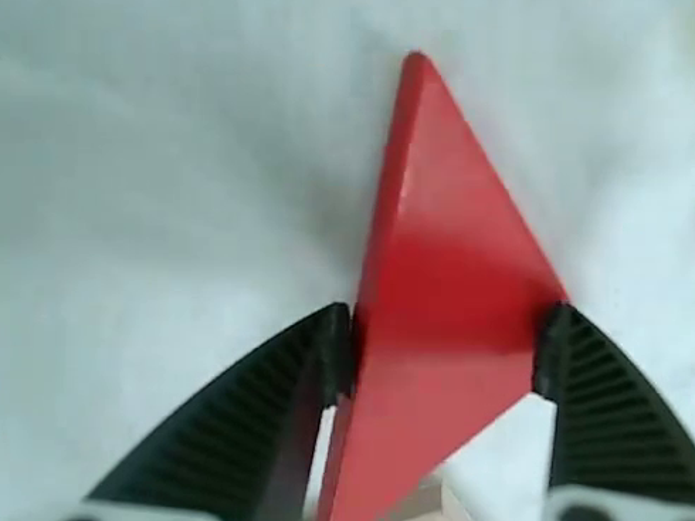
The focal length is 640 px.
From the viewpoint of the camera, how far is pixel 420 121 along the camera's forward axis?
0.113m

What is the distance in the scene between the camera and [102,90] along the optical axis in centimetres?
12.2

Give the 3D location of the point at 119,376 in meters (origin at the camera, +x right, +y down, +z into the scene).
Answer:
(-0.054, 0.028, 0.158)

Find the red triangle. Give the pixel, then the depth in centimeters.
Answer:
(444, 236), 12.3 centimeters

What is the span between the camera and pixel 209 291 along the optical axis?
0.469 ft

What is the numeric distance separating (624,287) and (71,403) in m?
0.134

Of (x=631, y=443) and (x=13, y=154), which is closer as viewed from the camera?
(x=631, y=443)

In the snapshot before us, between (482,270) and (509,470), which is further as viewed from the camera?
(509,470)

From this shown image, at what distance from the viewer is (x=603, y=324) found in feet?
0.451

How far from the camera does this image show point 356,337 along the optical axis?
136 millimetres

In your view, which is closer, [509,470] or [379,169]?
[379,169]

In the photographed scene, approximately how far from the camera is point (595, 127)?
116 millimetres

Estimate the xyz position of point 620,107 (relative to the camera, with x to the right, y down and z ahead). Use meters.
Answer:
(0.050, -0.028, 0.114)

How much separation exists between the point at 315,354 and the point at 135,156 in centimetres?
5.3

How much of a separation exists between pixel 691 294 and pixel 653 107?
0.043 m

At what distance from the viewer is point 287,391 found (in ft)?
0.347

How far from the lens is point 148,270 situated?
0.142m

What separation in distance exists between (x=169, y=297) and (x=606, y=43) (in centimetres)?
10.3
